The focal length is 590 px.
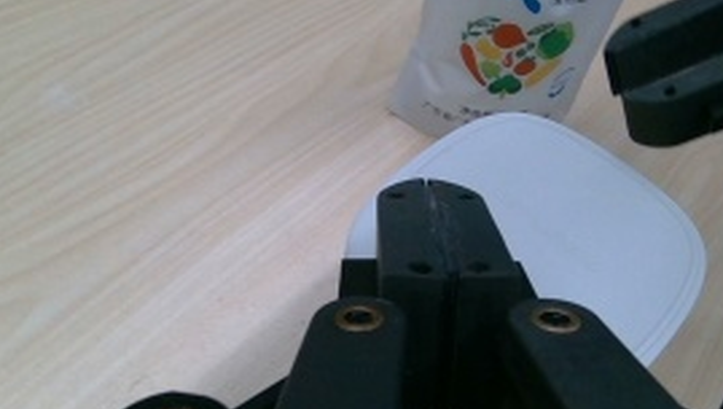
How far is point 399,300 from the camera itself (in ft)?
0.281

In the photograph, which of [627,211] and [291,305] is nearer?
[627,211]

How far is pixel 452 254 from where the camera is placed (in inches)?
3.59

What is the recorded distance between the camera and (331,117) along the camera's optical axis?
329mm

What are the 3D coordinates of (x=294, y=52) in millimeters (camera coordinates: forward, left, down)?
(360, 40, -92)

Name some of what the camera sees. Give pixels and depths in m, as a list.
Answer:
- white lid (581, 224): 0.145 m

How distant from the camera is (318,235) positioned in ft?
0.909

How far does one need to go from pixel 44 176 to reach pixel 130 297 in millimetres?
83

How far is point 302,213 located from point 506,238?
0.533ft

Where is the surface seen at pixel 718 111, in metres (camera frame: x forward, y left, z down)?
(0.154, -0.097, -0.025)

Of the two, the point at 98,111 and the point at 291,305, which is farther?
the point at 98,111

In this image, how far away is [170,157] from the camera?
29.9 cm

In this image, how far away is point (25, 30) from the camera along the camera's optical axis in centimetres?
35.0

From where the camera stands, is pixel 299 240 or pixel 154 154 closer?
pixel 299 240

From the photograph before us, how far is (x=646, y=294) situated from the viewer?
0.420 ft

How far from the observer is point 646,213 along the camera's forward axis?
0.147 metres

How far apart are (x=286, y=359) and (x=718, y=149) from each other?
28.7 centimetres

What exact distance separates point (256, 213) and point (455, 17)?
13.0 cm
